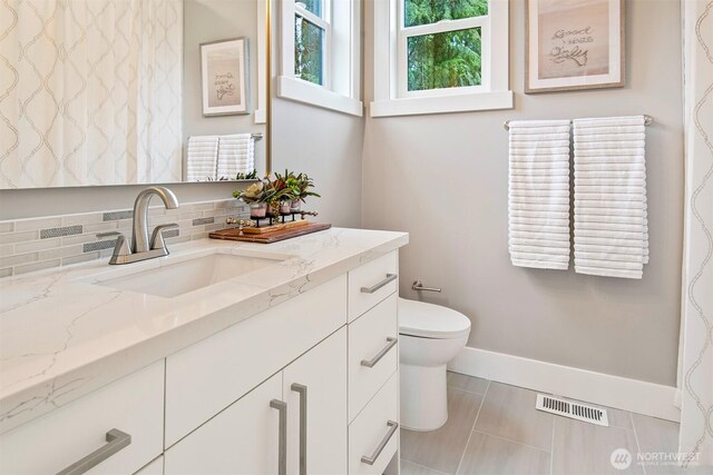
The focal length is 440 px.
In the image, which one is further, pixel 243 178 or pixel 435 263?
pixel 435 263

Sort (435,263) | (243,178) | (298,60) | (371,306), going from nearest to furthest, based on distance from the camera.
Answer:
(371,306), (243,178), (298,60), (435,263)

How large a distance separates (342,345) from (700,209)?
136 cm

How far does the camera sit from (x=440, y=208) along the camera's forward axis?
2.35 meters

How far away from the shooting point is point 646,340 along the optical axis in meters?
1.97

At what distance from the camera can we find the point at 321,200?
2.13m

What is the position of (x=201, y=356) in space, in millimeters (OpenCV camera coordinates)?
(-243, 187, 683)

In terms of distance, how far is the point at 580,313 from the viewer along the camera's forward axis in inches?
82.1

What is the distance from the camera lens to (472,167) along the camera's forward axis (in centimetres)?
225

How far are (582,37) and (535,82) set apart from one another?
258mm

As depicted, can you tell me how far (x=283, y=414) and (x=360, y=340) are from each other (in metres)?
0.41

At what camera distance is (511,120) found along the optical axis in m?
2.14

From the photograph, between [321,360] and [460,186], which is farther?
[460,186]

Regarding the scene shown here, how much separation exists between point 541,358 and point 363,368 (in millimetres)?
1320

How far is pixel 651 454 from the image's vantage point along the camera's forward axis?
1679 mm

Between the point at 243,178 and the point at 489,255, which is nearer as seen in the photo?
the point at 243,178

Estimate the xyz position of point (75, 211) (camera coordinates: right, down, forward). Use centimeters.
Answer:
(-69, -6, 107)

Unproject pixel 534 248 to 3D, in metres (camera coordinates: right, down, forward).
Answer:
(0.84, 0.05, 2.07)

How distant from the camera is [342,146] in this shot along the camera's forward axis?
2.30 meters

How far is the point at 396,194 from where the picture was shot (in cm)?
246

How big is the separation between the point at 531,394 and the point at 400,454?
83 centimetres

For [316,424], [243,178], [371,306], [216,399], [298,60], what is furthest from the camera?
[298,60]

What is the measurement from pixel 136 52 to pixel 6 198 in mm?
510
